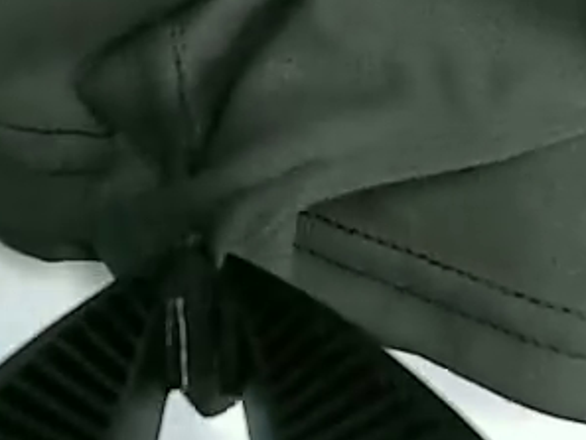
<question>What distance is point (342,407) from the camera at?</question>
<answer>Around 9.9 cm</answer>
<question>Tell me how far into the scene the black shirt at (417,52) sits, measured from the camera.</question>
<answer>Around 13.1 cm</answer>
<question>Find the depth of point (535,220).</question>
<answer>Around 14.6 cm</answer>
